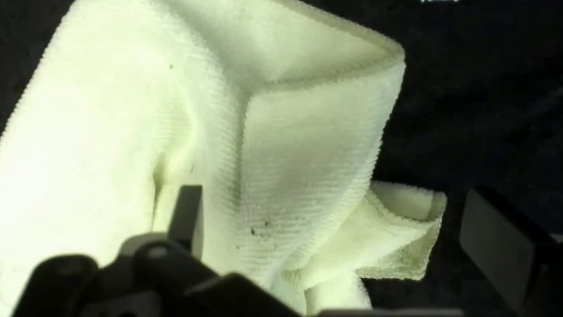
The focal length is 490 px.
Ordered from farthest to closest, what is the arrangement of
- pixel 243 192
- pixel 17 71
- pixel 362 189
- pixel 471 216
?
1. pixel 17 71
2. pixel 362 189
3. pixel 243 192
4. pixel 471 216

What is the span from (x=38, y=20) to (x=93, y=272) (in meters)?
0.16

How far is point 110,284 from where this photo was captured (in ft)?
0.36

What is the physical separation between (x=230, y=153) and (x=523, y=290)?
0.338 feet

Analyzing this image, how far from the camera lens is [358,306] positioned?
0.24 metres

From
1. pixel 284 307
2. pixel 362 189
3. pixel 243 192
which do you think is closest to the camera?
pixel 284 307

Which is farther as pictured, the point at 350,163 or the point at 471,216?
the point at 350,163

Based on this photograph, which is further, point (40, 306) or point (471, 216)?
point (471, 216)

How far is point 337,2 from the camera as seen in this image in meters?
0.21

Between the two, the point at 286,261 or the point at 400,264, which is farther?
the point at 400,264

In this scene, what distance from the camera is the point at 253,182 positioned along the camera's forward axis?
185 mm

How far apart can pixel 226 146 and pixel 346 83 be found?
5.2cm

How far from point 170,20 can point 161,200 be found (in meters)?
0.08

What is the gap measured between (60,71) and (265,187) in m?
0.10

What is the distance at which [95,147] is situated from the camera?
0.20 meters

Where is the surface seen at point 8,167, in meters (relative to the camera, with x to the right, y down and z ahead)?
(-0.121, 0.004, 0.208)

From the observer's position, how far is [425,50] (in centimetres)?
21.0

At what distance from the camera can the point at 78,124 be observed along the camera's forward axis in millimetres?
201

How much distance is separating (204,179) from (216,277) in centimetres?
9.5

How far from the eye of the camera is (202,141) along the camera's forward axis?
0.19m

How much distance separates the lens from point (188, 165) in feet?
0.68

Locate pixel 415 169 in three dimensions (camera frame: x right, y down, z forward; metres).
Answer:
(0.061, 0.005, 0.230)

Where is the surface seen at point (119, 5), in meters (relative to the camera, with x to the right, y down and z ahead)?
(-0.065, -0.061, 0.188)
